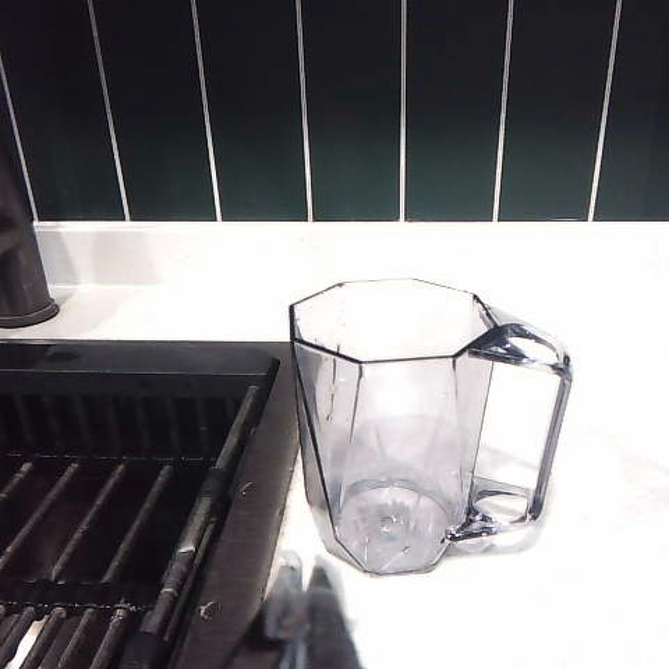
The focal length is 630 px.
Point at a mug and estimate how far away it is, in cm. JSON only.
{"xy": [392, 333], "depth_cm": 27.2}
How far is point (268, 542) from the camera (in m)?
0.268
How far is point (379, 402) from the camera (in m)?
0.214
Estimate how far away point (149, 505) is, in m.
0.397
